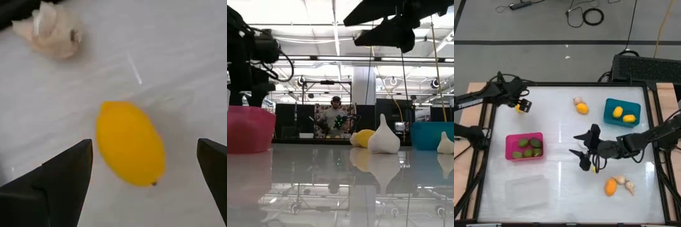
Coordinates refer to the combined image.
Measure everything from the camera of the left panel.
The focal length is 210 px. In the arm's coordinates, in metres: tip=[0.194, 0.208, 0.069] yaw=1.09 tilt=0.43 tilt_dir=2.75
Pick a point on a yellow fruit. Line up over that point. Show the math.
Yellow fruit: pixel (130, 144)
Going straight down, the gripper lands at: (142, 147)
Error right in the image ≈ -0.008 m
Error up in the image ≈ 0.002 m
Image right, in the arm's axes = (cos(yaw), sin(yaw)) = (cos(1.09), sin(1.09)) = (0.462, 0.887)
Image up, in the arm's axes = (-sin(yaw), cos(yaw)) = (-0.887, 0.462)
Move = error right * image right + error up * image up = -0.008 * (0.462, 0.887) + 0.002 * (-0.887, 0.462) = (-0.005, -0.006) m
Goal = tip + move = (0.194, 0.208) + (-0.005, -0.006) = (0.189, 0.202) m
Distance to move = sqrt((-0.005)^2 + (-0.006)^2) = 0.008 m
Lined up before the move (within 0.02 m)? 0.008 < 0.02, so yes
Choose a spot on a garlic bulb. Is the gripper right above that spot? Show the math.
Garlic bulb: pixel (51, 31)
Going straight down, the gripper lands at: (142, 147)
Error right in the image ≈ -0.065 m
Error up in the image ≈ 0.084 m
Image right, in the arm's axes = (cos(yaw), sin(yaw)) = (cos(1.09), sin(1.09)) = (0.462, 0.887)
Image up, in the arm's axes = (-sin(yaw), cos(yaw)) = (-0.887, 0.462)
Move = error right * image right + error up * image up = -0.065 * (0.462, 0.887) + 0.084 * (-0.887, 0.462) = (-0.105, -0.019) m
Goal = tip + move = (0.194, 0.208) + (-0.105, -0.019) = (0.089, 0.189) m
Distance to move = sqrt((-0.105)^2 + (-0.019)^2) = 0.107 m
Lined up (within 0.02 m)? 0.107 >= 0.02, so no
